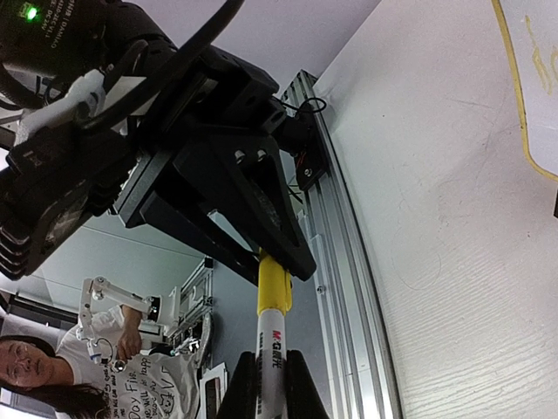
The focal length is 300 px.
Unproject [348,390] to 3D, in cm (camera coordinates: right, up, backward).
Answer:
(8.8, -21.0, -30.0)

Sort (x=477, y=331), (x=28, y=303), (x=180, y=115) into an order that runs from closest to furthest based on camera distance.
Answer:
(x=180, y=115) → (x=477, y=331) → (x=28, y=303)

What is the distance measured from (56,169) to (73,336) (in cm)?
104.0

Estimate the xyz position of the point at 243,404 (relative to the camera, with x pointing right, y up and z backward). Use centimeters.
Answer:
(-0.7, -4.7, -6.2)

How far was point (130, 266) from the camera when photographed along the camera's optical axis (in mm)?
1847

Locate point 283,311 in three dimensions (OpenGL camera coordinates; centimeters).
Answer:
(0.4, -3.8, -10.9)

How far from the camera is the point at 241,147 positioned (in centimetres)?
13.4

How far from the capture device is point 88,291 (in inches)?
32.16

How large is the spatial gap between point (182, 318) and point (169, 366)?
0.185 meters

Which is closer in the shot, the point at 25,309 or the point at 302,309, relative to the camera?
the point at 302,309

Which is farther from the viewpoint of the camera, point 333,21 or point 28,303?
point 28,303

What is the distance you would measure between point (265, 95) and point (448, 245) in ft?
0.776

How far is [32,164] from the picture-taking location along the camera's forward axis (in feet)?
0.180

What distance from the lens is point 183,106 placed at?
11.8 cm

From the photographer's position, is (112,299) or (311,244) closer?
(311,244)

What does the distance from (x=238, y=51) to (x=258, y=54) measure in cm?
4.3

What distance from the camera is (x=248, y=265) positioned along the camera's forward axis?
0.450 feet

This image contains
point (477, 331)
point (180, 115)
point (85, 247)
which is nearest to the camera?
point (180, 115)

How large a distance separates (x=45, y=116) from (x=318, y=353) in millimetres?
391

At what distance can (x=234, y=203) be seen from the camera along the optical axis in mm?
121

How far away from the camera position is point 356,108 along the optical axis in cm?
46.6

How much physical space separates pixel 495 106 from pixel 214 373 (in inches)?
28.56

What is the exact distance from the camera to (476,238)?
0.237 meters
